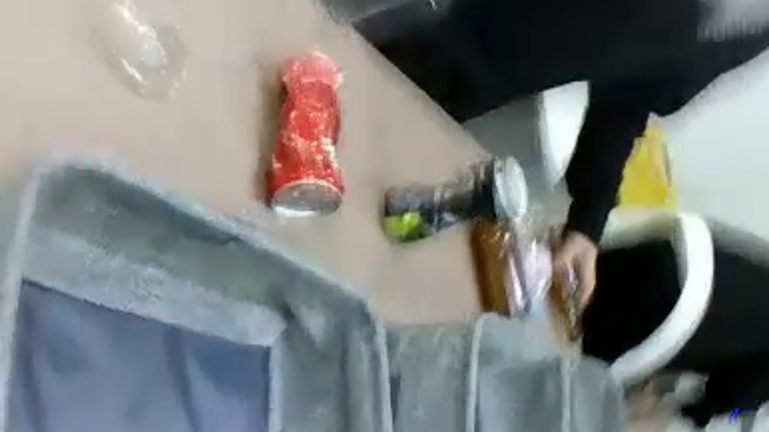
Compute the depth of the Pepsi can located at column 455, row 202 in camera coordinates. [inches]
25.0 in.
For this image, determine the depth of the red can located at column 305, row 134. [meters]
0.505 m.
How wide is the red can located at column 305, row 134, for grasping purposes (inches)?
1.9 in.
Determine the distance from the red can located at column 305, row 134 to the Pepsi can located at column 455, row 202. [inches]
6.9 in.
